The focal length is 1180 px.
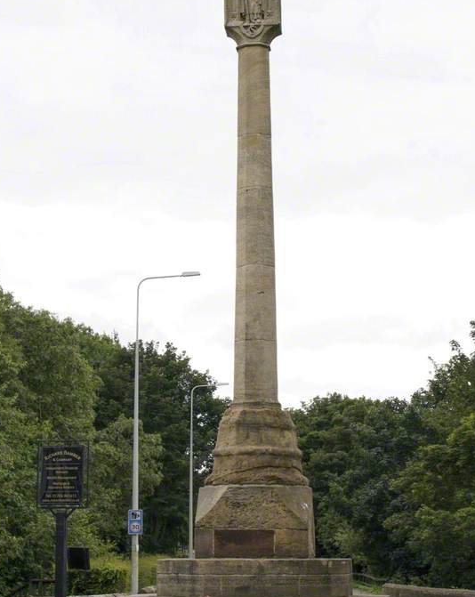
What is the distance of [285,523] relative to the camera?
14.2 m

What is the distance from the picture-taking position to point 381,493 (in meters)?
53.3

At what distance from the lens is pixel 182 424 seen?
3108 inches

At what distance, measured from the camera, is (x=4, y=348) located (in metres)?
50.7

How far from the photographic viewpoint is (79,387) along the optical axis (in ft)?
195

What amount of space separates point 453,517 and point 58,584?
1579cm

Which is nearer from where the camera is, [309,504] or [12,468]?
[309,504]

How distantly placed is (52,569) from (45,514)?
1988 mm

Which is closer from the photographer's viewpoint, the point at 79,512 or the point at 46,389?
the point at 79,512

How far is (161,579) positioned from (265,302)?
3729 mm

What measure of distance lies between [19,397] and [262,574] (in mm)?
40900

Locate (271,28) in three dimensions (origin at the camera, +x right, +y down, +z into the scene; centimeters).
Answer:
(46, -365, 1603)

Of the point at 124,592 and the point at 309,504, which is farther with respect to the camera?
the point at 124,592

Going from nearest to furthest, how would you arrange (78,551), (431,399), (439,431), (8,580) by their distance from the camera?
(78,551) → (8,580) → (439,431) → (431,399)

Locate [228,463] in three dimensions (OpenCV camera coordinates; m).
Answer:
(-0.12, 2.06, 14.68)

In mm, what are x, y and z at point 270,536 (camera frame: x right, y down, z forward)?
(402, 2865, 14108)

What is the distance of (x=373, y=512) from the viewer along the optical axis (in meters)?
53.8

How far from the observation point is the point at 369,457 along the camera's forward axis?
56.9 metres

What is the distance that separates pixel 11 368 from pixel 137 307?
9.56 m

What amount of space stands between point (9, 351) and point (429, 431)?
20106 millimetres

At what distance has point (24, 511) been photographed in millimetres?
38795

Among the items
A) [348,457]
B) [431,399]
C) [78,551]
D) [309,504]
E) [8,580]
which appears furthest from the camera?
[348,457]

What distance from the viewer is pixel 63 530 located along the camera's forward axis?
29804 millimetres
